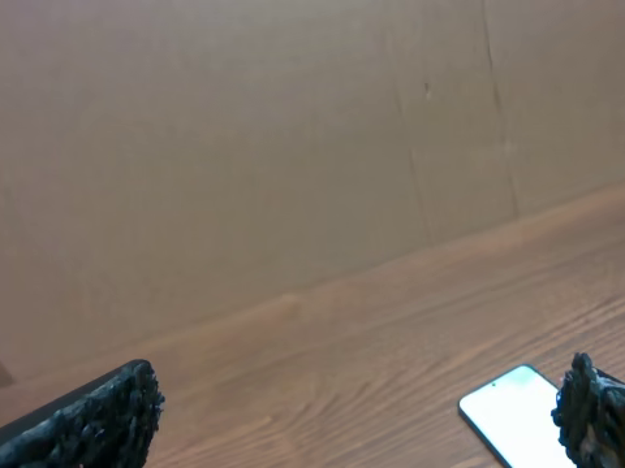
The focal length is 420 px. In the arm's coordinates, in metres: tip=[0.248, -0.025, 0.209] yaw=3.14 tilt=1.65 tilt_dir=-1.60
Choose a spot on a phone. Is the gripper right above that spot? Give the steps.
Phone: at (505, 410)
Where the gripper would land: below the image
Gap right in the image ≈ 0.060 m
Gap up in the image ≈ 0.186 m
Image right, in the arm's axes = (cos(yaw), sin(yaw)) = (cos(3.14), sin(3.14)) = (-1.000, 0.002)
Image up, in the arm's axes = (-sin(yaw), cos(yaw)) = (-0.002, -1.000)
Move = gap right × image right + gap up × image up = 0.060 × (-1.000, 0.002) + 0.186 × (-0.002, -1.000) = (-0.060, -0.186) m
Goal = tip + move = (0.248, -0.025) + (-0.060, -0.186) = (0.188, -0.211) m
Distance to move = √((-0.060)² + (-0.186)²) = 0.195 m
Lined up (within 0.02 m)? 0.195 ≥ 0.02, so no
